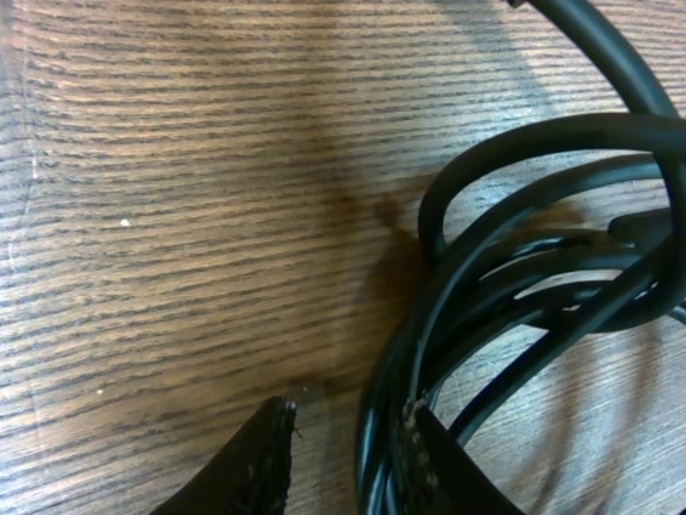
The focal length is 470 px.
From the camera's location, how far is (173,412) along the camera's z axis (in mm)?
96

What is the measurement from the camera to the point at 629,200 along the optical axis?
0.14 meters

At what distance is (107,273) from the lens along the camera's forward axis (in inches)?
3.44

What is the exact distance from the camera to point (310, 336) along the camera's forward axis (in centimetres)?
10.5

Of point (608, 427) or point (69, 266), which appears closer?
point (69, 266)

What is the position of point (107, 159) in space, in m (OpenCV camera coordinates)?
(-0.042, -0.018, 0.084)

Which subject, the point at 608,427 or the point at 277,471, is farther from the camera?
the point at 608,427

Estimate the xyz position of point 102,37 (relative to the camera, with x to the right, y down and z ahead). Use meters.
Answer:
(-0.042, -0.038, 0.081)

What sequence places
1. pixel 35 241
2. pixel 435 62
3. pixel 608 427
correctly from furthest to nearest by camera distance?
1. pixel 608 427
2. pixel 435 62
3. pixel 35 241

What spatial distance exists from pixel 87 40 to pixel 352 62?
0.05m

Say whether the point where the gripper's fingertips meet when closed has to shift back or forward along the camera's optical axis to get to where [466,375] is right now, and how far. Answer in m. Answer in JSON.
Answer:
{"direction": "forward", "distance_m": 0.029}

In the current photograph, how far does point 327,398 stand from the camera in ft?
0.36

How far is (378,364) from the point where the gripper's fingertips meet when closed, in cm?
1.6

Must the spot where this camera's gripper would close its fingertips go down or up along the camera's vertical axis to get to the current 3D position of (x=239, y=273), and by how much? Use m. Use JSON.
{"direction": "up", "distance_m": 0.031}

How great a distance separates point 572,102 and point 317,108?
0.242ft

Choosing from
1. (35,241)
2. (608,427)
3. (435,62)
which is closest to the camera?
(35,241)

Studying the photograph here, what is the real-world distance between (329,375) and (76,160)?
0.223 ft

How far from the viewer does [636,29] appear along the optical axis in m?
0.13

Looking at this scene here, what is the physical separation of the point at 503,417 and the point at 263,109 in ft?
0.35

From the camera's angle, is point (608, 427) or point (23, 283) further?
point (608, 427)

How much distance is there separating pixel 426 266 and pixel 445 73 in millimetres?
46

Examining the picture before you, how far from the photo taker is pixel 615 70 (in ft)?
0.25

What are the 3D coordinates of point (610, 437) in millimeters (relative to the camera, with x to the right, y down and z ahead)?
(92, 61, 156)

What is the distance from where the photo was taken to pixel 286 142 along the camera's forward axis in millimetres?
97

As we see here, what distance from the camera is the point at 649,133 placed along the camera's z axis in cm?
7.1

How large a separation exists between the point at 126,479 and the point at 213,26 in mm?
91

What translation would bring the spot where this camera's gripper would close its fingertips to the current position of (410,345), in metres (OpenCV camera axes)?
(0.014, -0.015, 0.006)
